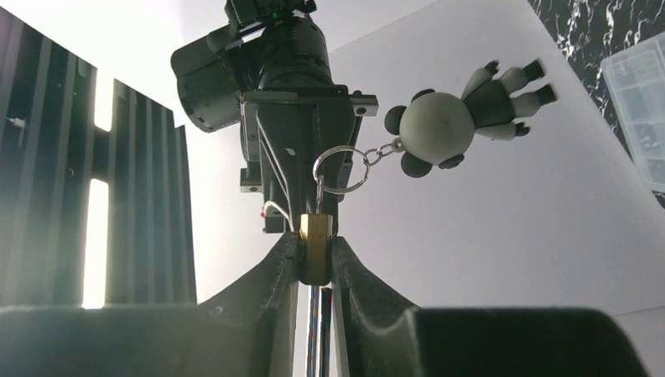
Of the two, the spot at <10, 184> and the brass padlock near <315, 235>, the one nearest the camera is the brass padlock near <315, 235>.
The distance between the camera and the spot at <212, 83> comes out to 0.28 m.
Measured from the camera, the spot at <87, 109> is 2.46 m away.
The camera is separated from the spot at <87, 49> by 0.82 m.
